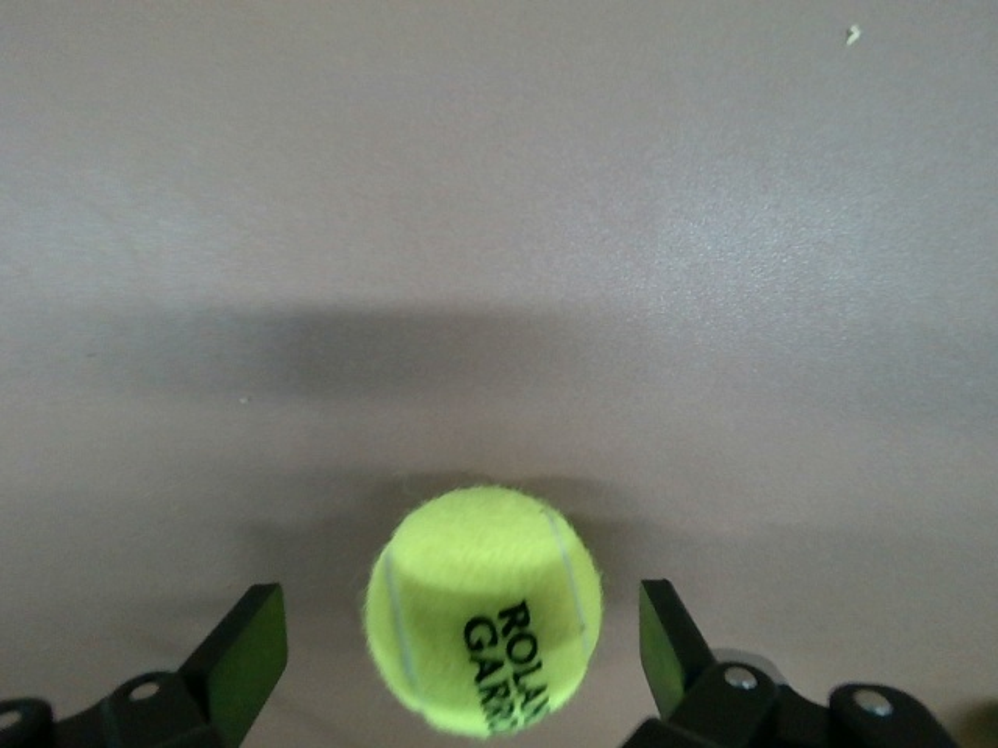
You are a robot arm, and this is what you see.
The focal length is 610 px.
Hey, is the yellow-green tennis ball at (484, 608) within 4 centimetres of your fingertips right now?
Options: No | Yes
Yes
